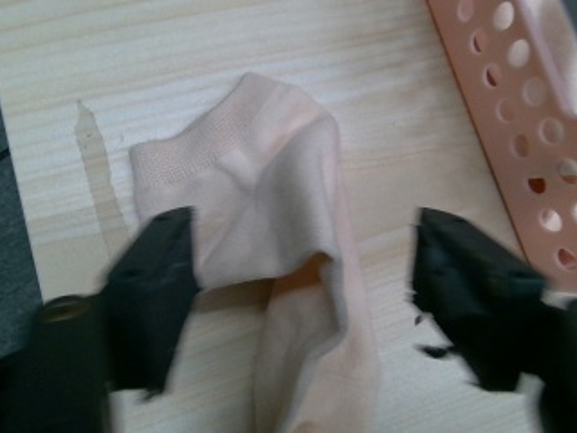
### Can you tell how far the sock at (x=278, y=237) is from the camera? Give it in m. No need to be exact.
0.14 meters.

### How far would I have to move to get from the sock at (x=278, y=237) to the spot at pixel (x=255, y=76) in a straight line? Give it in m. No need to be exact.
0.07 meters.

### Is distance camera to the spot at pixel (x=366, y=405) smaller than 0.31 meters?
Yes.

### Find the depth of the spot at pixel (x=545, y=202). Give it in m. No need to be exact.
0.15 meters.

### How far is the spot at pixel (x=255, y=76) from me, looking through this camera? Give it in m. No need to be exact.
0.17 meters.

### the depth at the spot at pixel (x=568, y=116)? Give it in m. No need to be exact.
0.13 meters.

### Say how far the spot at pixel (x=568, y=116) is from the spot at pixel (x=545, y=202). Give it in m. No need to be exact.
0.04 meters.

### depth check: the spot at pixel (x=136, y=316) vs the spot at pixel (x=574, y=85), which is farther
The spot at pixel (x=574, y=85).

